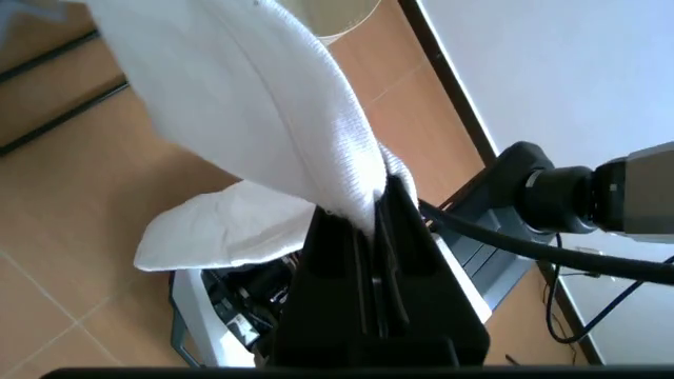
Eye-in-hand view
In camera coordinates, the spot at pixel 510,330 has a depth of 74.6in.
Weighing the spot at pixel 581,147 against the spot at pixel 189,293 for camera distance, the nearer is the spot at pixel 189,293.
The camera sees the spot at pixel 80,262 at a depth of 40.3in.
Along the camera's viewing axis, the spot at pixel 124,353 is 41.6in out.
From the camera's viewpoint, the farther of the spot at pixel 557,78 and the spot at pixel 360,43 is the spot at pixel 360,43.
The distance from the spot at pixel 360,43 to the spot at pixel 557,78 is 28.8in.
